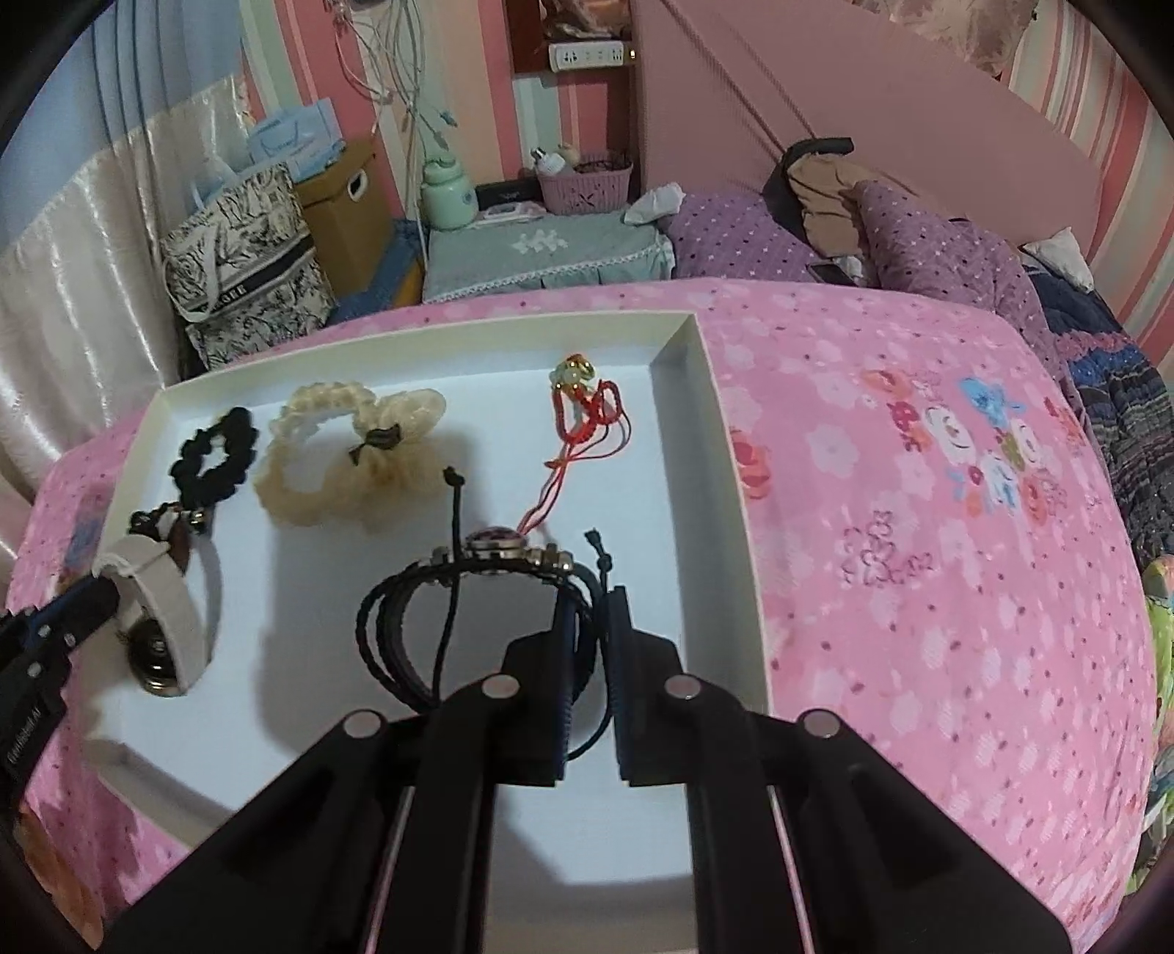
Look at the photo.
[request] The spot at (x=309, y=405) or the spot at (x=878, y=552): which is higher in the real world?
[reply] spot at (x=309, y=405)
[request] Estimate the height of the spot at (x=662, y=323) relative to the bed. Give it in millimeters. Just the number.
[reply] 22
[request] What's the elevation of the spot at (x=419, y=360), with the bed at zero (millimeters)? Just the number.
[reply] 17
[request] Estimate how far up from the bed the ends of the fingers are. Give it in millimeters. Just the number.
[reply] 30
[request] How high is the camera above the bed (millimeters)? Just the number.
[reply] 162
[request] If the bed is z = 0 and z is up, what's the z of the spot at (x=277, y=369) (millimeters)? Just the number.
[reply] 31
